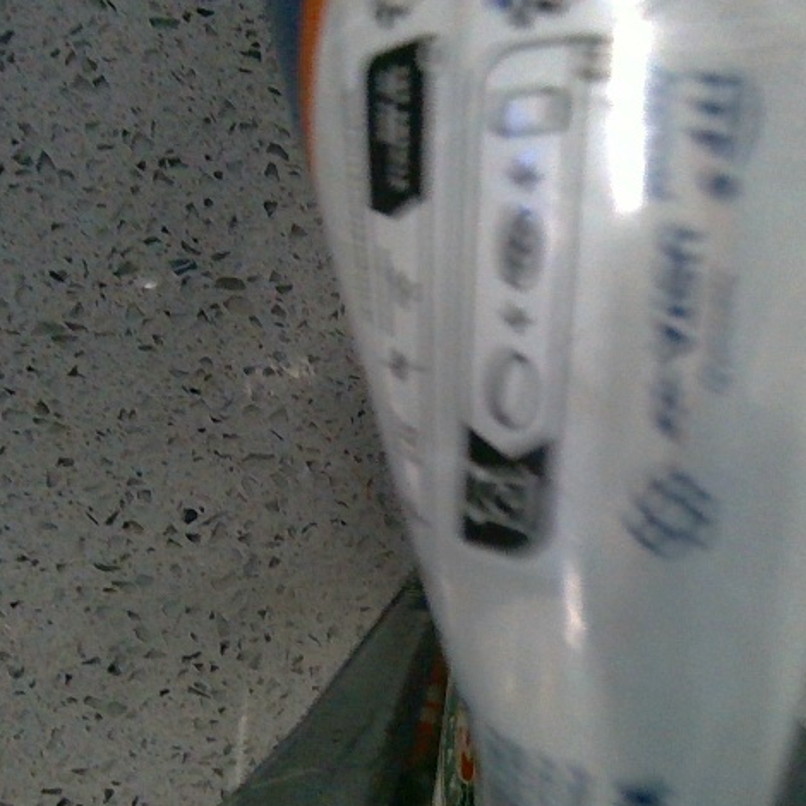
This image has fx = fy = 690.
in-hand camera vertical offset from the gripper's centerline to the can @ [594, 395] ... Up by 1.8 inches.
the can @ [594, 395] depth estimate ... 2.0 inches.
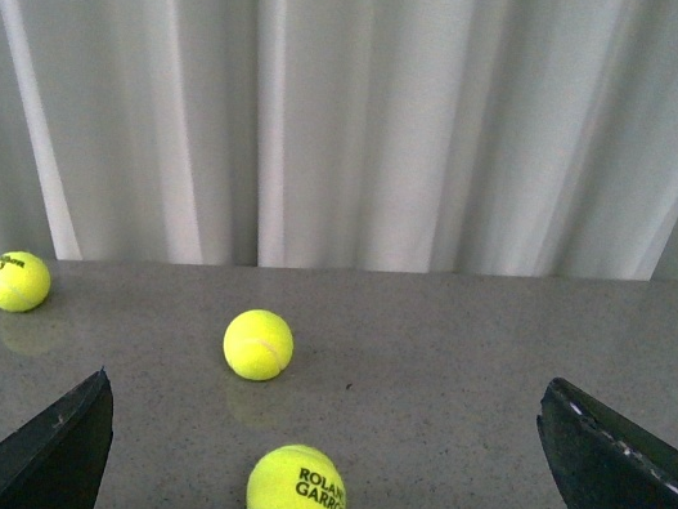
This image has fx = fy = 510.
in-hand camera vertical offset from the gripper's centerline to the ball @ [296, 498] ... Down by 8.6 inches.
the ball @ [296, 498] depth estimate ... 12.9 inches.
